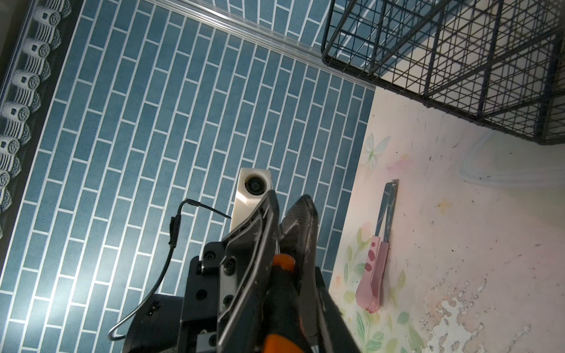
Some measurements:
Which is closer to the camera if you compare point (385, 185) and point (231, 67)? Reply in plain English.
=> Of point (385, 185) and point (231, 67), the one in front from the camera's view is point (385, 185).
Which is closer to the camera if you compare point (174, 68) and point (274, 341)? Reply in plain English.
=> Of point (174, 68) and point (274, 341), the one in front from the camera's view is point (274, 341).
Which is closer to the camera if you compare point (430, 254) and point (53, 251)? Reply in plain English.
=> Of point (430, 254) and point (53, 251), the one in front from the camera's view is point (430, 254).
Find the distance between point (205, 193) and the camera. Roughly is fine. Reply in plain English.
=> From the lens, point (205, 193) is about 57 centimeters away.
How far is point (174, 68) to point (205, 193)? Roughly is fine. Reply in plain English.
=> The estimated distance from point (205, 193) to point (174, 68) is 34 centimeters.
